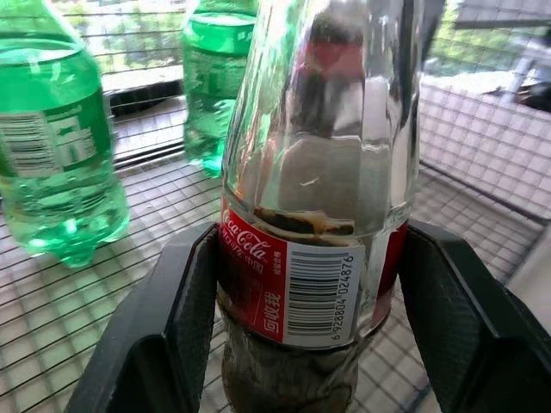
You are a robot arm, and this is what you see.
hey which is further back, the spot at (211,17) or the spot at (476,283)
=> spot at (211,17)
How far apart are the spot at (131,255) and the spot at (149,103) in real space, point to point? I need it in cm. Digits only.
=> 19.7
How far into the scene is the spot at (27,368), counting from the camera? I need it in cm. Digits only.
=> 15.3
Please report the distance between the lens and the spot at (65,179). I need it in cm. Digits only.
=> 15.7
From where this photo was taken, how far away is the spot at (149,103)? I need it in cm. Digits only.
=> 34.8
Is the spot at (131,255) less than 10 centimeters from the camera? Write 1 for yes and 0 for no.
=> 0
